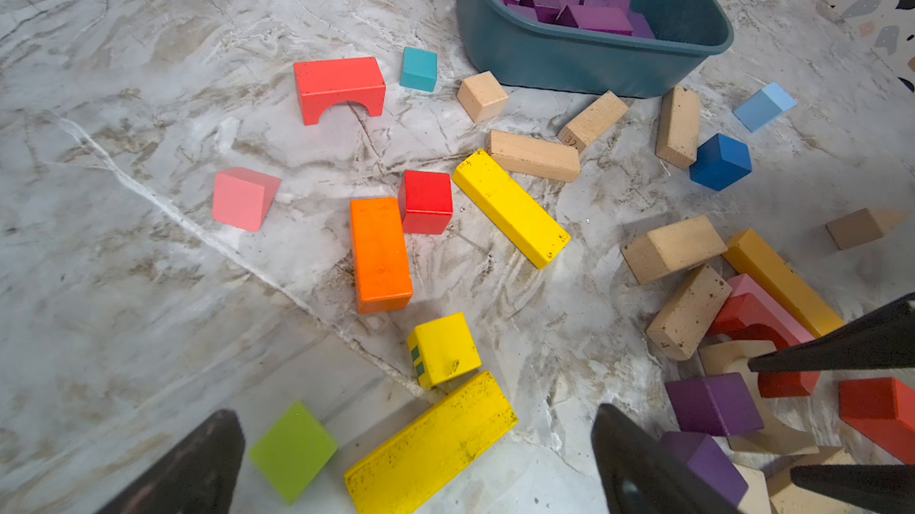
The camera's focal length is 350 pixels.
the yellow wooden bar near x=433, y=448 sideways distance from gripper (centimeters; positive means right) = 0.7
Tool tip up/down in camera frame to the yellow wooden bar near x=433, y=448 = down
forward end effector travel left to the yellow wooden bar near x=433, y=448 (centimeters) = 4.4
